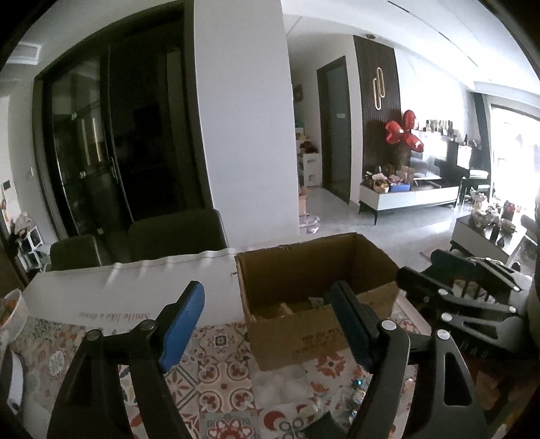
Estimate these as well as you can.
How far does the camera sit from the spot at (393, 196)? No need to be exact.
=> approximately 2.02 m
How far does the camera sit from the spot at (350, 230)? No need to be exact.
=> approximately 2.11 m
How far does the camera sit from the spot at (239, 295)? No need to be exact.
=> approximately 0.46 m
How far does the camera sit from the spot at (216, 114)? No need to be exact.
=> approximately 1.10 m
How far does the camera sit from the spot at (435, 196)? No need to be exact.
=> approximately 2.19 m
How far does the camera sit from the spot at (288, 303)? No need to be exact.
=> approximately 0.41 m
